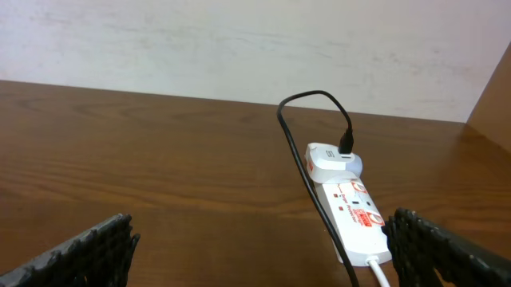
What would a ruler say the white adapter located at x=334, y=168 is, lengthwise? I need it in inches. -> 6.4in
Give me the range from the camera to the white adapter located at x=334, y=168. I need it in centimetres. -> 34.2cm
